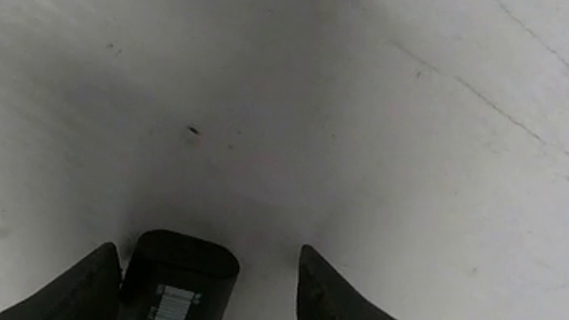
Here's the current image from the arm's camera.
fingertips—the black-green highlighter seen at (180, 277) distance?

I estimate 1.2 cm.

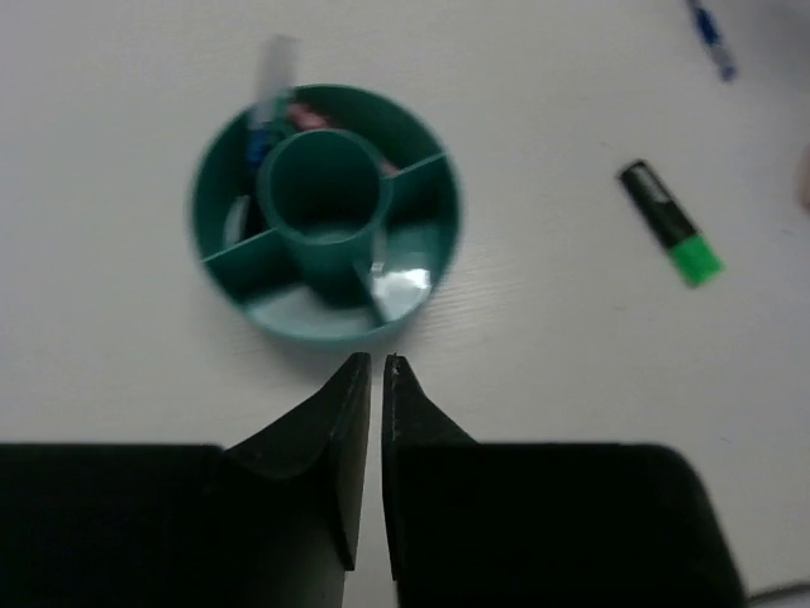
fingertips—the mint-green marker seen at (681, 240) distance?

I estimate 31.8 cm.

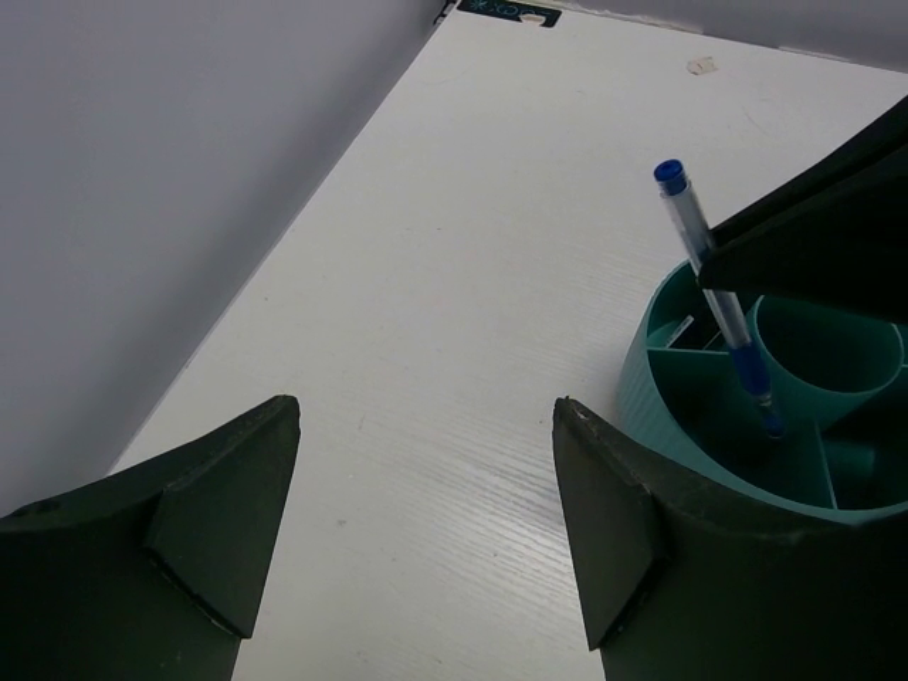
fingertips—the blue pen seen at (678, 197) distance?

I estimate 9.9 cm.

